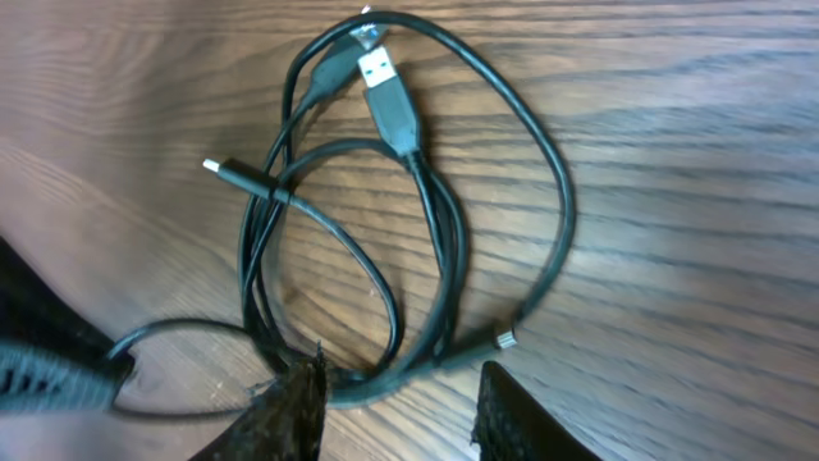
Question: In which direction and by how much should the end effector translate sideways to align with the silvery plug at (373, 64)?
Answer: Roughly 1.3 centimeters to the left.

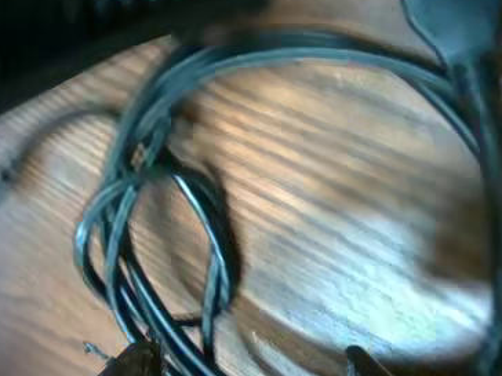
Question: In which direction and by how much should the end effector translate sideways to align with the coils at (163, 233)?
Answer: Roughly 3.2 centimeters to the left.

